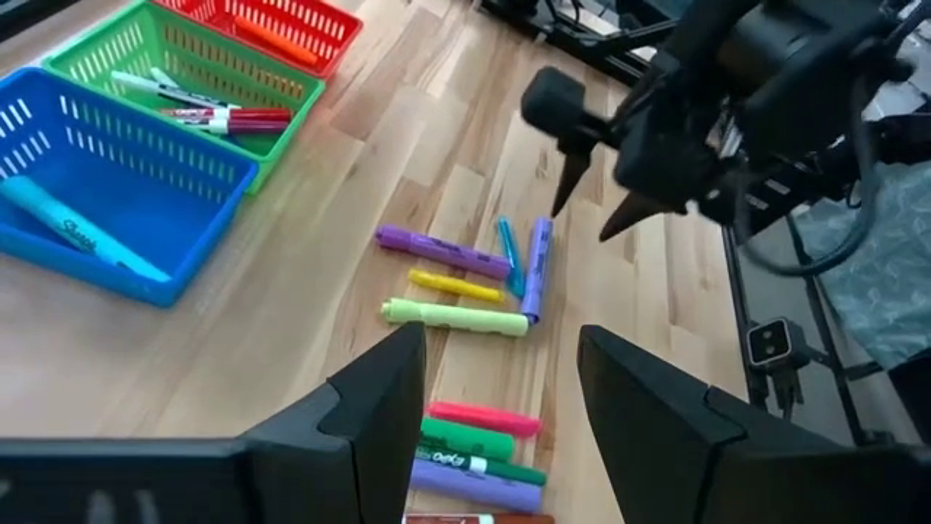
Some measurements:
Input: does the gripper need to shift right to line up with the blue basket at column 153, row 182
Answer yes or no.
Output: no
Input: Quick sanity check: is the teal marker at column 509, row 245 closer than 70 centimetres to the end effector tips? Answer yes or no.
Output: yes
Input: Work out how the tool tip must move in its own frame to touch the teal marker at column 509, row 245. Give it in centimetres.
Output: 2.8 centimetres to the right; 8.0 centimetres down; 33.3 centimetres forward
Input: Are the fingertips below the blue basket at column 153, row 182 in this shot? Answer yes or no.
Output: yes
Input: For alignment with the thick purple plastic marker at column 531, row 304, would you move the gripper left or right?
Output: right
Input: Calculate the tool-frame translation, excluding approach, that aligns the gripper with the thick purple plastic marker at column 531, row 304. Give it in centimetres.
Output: 4.3 centimetres to the right; 11.6 centimetres down
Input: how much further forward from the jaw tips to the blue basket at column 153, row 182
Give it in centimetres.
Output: 24.9 centimetres
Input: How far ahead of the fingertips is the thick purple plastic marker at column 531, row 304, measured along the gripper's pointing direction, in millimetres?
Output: 277 millimetres
